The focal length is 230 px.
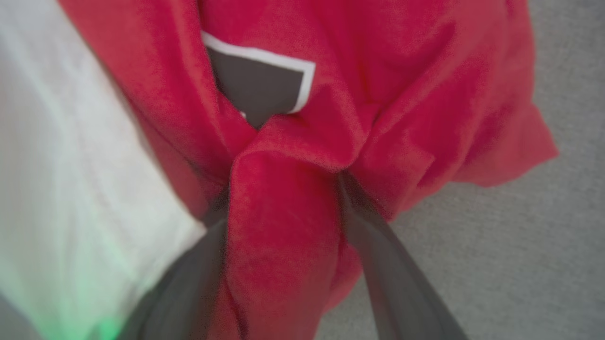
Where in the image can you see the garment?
(425, 95)

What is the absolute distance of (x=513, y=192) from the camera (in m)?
0.08

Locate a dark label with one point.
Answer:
[257,89]

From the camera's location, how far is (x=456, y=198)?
8.5cm

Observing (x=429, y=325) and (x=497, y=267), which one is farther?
(x=497, y=267)

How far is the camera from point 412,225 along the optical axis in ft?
0.29

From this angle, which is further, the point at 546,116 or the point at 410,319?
the point at 546,116

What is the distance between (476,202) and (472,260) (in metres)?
0.02

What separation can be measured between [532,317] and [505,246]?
0.121 feet

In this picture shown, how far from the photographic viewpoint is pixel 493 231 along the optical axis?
8.5 cm

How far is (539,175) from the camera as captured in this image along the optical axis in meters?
0.08

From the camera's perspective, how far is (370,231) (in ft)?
0.24

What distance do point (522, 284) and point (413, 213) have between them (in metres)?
0.06

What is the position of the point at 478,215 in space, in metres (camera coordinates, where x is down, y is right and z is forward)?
(0.019, 0.067, 0.085)

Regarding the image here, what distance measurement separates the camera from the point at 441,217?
8.6 centimetres

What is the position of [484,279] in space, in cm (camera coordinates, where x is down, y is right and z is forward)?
(4.6, 7.4, 8.8)

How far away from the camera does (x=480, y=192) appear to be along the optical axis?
3.28 inches
